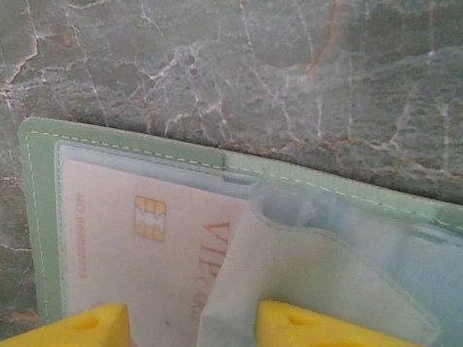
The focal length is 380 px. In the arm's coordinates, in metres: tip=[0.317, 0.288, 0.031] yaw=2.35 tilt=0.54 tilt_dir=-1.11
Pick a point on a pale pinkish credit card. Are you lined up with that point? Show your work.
Pale pinkish credit card: pixel (145, 243)
Going straight down, the gripper lands at: (200, 307)
Gap right in the picture ≈ -0.016 m
Gap up in the picture ≈ 0.015 m
Picture right, in the arm's axes = (cos(yaw), sin(yaw)) = (cos(2.35), sin(2.35)) = (-0.703, 0.711)
Picture up, in the arm's axes = (-sin(yaw), cos(yaw)) = (-0.711, -0.703)
Move = gap right × picture right + gap up × picture up = -0.016 × (-0.703, 0.711) + 0.015 × (-0.711, -0.703) = (0.001, -0.022) m
Target = tip + move = (0.317, 0.288) + (0.001, -0.022) = (0.318, 0.266) m
Distance to move = √(0.001² + (-0.022)²) = 0.022 m
Lined up (within 0.02 m)? 0.022 ≥ 0.02, so no
